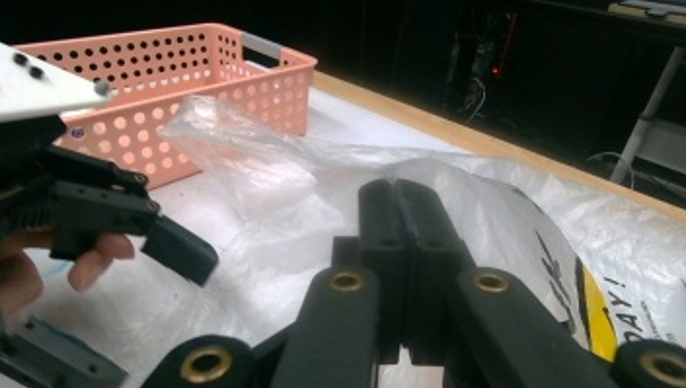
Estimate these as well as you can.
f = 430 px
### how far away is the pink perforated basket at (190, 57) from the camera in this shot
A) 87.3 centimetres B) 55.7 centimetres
B

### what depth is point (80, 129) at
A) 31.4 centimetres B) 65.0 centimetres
A

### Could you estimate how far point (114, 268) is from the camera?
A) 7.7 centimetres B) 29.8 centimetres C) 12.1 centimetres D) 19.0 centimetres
B

